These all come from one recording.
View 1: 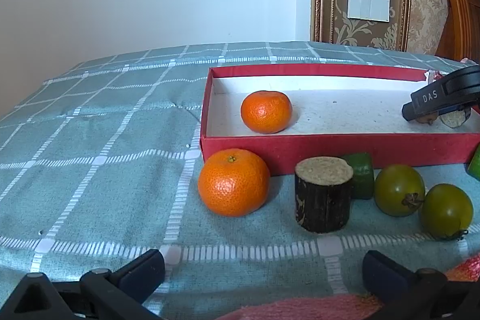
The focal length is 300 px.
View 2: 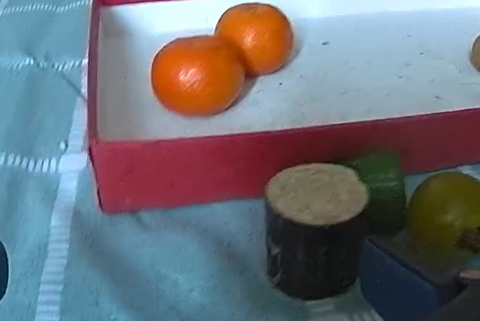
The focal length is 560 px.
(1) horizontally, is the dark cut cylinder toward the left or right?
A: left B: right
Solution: B
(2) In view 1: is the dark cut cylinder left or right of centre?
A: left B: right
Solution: B
